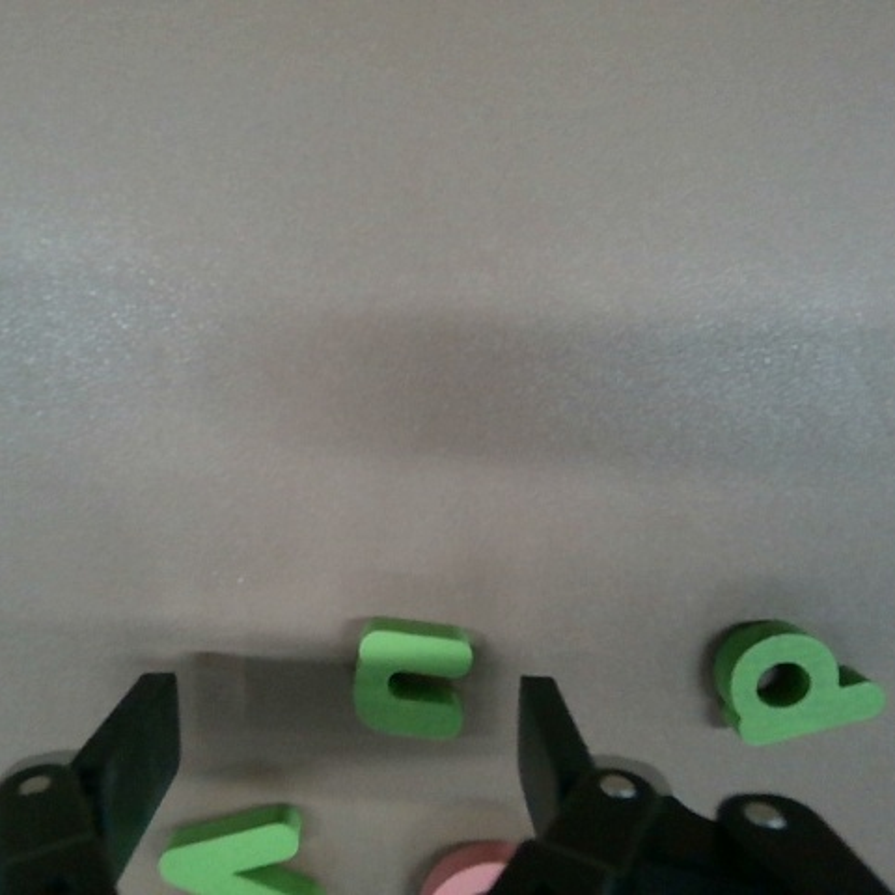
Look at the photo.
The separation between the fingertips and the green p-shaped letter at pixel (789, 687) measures 4 inches.
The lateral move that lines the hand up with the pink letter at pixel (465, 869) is 1 inch to the right.
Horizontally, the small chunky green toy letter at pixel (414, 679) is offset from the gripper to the right.
